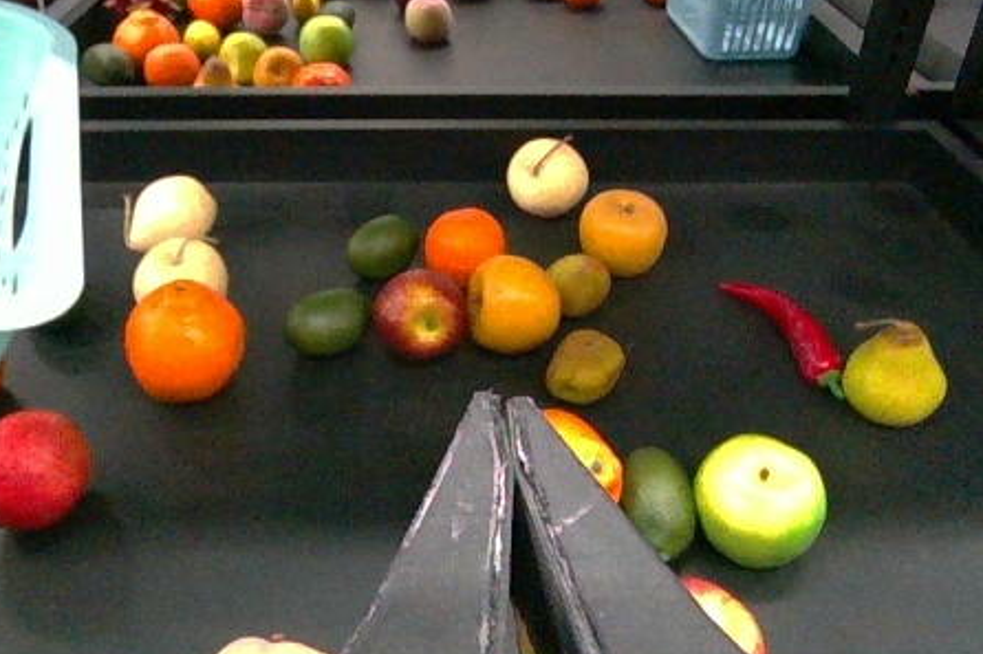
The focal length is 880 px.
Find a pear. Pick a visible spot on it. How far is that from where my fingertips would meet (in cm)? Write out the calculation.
Where the fingertips would meet: at (491, 428), depth ≈ 10.0 cm
Pear: at (891, 371), depth ≈ 68.3 cm
Forward = object depth - fingertip depth = 68.3 - 10.0 = 58.3 cm
Right of the fingertips ≈ 35.9 cm
Down from the fingertips ≈ 8.7 cm
Total distance = sqrt(forward^2 + right^2 + down^2) = sqrt(58.3^2 + 35.9^2 + 8.7^2) = 69.0 cm
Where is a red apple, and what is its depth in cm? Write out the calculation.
Position in the image: (419, 311)
Edges: (389, 347), (455, 281)
Size in pixels = sqrt((455 - 389)^2 + (347 - 281)^2) = 93 px
Physical size ≈ 8.0 cm
Depth = focal length * physical size / size in pixels = 880 * 8.0 / 93 = 75.7 cm
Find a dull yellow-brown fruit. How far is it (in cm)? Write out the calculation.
Position in the image: (585, 366)
Edges: (556, 350), (613, 388)
Size in pixels = sqrt((613 - 556)^2 + (388 - 350)^2) = 69 px
Physical size ≈ 5.4 cm
Depth = focal length * physical size / size in pixels = 880 * 5.4 / 69 = 68.9 cm
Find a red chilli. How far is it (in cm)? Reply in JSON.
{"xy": [787, 324], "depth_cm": 78.0}
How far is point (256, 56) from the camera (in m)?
1.292
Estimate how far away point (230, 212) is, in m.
0.982
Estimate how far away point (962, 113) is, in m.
1.063
